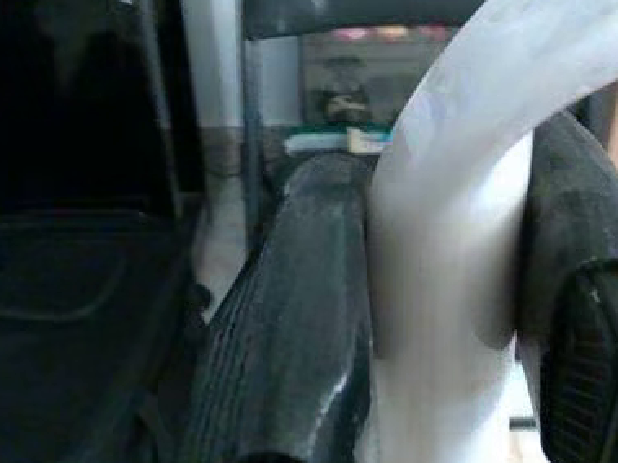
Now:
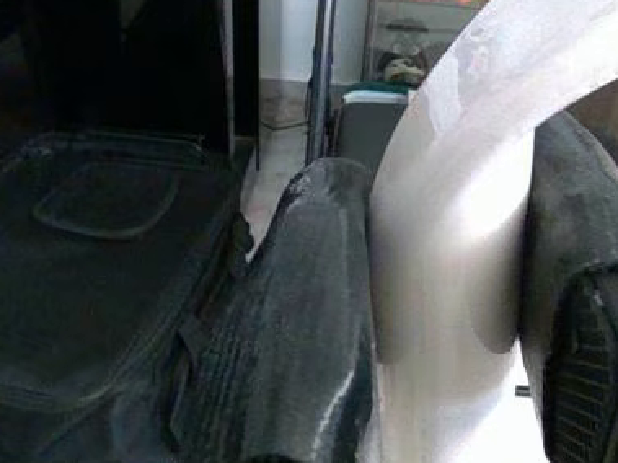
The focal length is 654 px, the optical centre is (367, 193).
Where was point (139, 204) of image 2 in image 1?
[87, 282]
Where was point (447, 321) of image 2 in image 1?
moved
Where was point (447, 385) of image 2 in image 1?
moved
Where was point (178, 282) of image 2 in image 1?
[133, 360]
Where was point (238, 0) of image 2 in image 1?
[169, 61]
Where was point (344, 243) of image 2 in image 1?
on the gripper
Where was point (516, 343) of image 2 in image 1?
on the gripper
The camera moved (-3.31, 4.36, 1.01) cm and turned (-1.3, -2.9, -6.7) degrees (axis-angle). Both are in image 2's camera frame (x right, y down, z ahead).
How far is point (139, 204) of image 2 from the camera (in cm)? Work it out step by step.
In image 1: (87, 282)
Lens distortion: small
With the camera's turn undone = (87, 282) rotated by (1.3, 2.9, 6.7) degrees = (119, 235)
Parallax in y = 235 - 204 = 31 px
Pixels from centre = 235 - 193 = 42 px
Depth = (focal length × move down - pixels from centre × move ahead) / parallax = (654 × 4.36 - 42 × 1.01) / 31 = (2851.44 - 42.42) / 31 = 2809.02 / 31 = 90.6 cm
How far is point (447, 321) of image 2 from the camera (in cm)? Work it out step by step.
In image 1: it moved, so can't triangulate
Depth ≈ 7.7 cm
